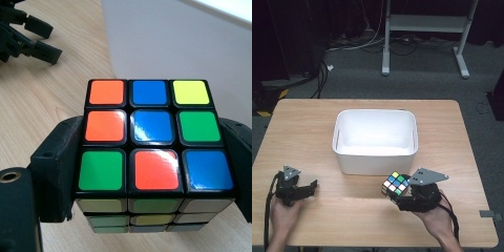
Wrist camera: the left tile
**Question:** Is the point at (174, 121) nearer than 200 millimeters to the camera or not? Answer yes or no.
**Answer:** yes

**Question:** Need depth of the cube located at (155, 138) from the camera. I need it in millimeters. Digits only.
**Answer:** 91

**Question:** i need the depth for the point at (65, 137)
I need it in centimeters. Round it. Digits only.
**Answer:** 8

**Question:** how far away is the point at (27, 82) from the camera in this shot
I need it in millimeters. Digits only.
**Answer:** 326

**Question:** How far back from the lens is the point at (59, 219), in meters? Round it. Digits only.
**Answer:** 0.07

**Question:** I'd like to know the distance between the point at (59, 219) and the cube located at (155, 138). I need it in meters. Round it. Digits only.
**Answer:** 0.05

